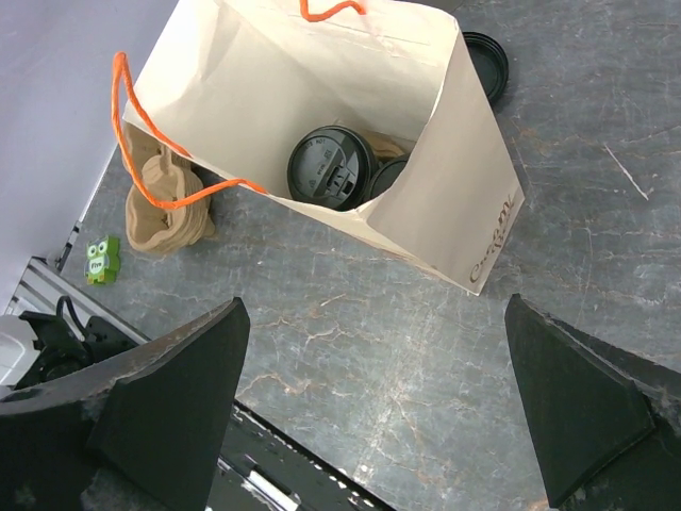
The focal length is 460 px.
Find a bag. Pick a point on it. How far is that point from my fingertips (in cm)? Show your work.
Where the fingertips would meet: pixel (375, 309), depth: about 15.0 cm
Bag: pixel (255, 75), depth: about 38.4 cm
Forward = object depth - fingertip depth = 38.4 - 15.0 = 23.4 cm
Right of the fingertips: about -10.3 cm
Down from the fingertips: about -16.9 cm
Distance = sqrt(forward^2 + right^2 + down^2) = sqrt(23.4^2 + (-10.3)^2 + (-16.9)^2) = 30.6 cm
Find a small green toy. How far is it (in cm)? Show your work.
Position in the image: (102, 252)
Opposite edges: (102, 238), (102, 283)
Apparent size = 283 - 238 = 45 px
Real size: about 6.8 cm
Depth = focal length * real size / apparent size = 460 * 6.8 / 45 = 69.5 cm
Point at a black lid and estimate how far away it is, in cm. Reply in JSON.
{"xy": [487, 53], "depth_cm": 49.8}
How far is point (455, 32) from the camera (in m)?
0.232
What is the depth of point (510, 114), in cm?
49.1
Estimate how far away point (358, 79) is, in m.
0.370
